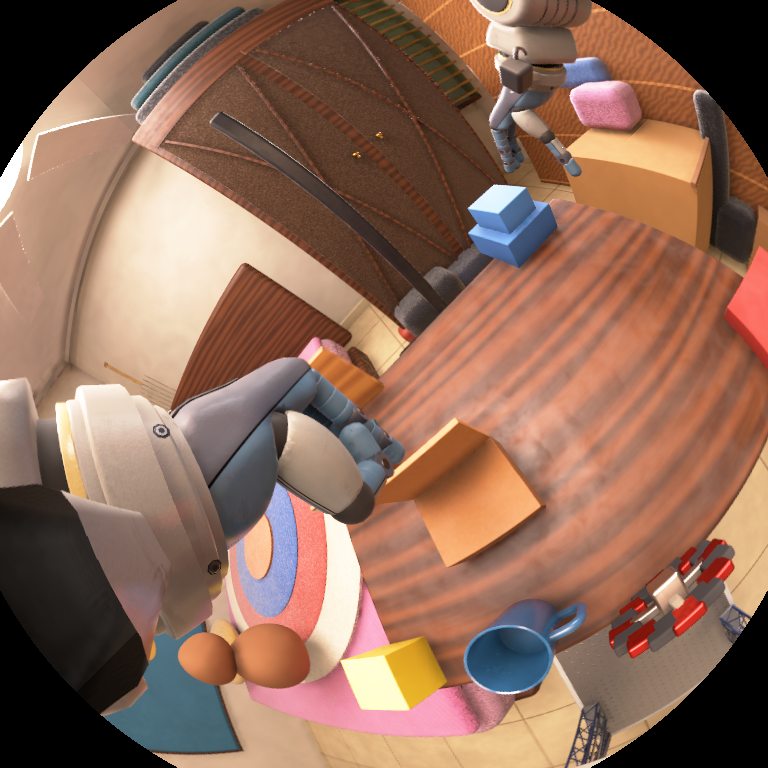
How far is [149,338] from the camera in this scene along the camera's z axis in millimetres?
1758

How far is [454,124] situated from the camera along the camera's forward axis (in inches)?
34.74

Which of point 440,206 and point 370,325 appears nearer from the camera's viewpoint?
point 440,206

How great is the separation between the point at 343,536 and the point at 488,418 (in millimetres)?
659

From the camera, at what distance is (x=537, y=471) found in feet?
0.895

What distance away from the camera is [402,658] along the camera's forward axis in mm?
199

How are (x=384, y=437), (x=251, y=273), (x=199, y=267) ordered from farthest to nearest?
(x=199, y=267)
(x=251, y=273)
(x=384, y=437)

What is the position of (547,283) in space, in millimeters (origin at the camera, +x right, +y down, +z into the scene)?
(274, -168, 359)

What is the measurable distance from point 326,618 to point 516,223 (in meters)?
1.192

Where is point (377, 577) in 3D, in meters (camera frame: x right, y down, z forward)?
(-0.011, 0.316, 0.348)

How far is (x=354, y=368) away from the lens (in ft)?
1.570

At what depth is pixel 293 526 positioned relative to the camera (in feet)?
2.995

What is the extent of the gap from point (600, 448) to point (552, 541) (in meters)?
0.121

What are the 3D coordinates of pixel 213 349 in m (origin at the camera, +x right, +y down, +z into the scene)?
(-1.186, -0.240, 1.553)

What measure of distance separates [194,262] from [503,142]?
231.6 centimetres

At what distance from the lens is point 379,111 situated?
30.38 inches

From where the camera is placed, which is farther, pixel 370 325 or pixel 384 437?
pixel 370 325

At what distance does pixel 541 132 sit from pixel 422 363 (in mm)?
415

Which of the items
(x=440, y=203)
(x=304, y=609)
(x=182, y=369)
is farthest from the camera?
(x=182, y=369)

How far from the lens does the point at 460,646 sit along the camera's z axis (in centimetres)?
21.2

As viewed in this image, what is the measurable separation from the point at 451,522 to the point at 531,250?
0.472m

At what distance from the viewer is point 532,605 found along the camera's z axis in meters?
0.176

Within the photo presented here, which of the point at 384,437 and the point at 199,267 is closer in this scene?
the point at 384,437
